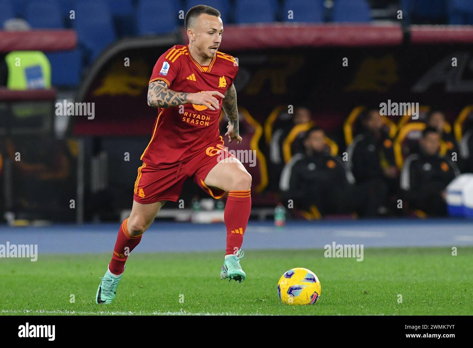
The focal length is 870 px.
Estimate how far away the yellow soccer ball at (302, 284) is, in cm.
680.5
